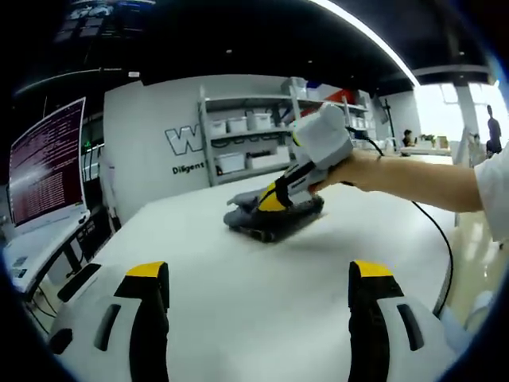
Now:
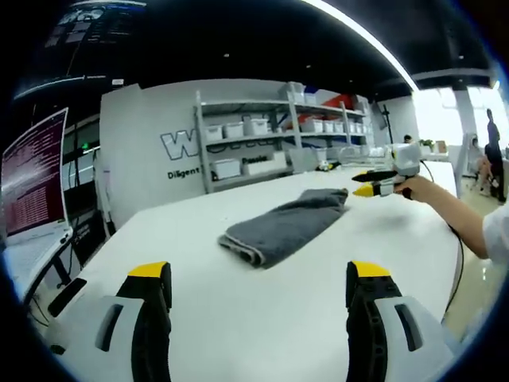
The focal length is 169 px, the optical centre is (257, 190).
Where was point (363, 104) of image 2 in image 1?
[365, 99]
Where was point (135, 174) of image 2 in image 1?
[140, 170]
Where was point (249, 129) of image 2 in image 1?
[252, 124]
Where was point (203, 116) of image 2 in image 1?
[208, 111]
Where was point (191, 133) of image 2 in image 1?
[195, 128]
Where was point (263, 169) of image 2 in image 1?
[267, 163]
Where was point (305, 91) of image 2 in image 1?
[307, 86]
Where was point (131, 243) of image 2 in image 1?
[143, 230]
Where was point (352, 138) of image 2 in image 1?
[355, 132]
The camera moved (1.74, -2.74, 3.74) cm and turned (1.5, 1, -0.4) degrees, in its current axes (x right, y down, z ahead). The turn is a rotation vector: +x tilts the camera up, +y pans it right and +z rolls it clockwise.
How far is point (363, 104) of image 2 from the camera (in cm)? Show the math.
Same point in image 1: (365, 99)
Lens distortion: too large to triangulate
Depth by eye ≈ 390.2 cm
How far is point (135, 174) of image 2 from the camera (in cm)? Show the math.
Same point in image 1: (140, 170)
Lens distortion: too large to triangulate
Depth by eye ≈ 209.8 cm
